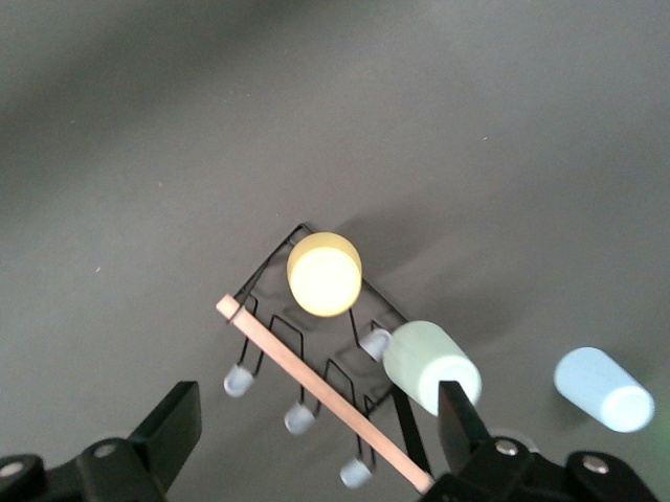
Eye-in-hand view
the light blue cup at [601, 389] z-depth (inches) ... 17.3
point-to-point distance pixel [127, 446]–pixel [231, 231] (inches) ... 14.6
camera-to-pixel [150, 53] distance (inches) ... 16.7
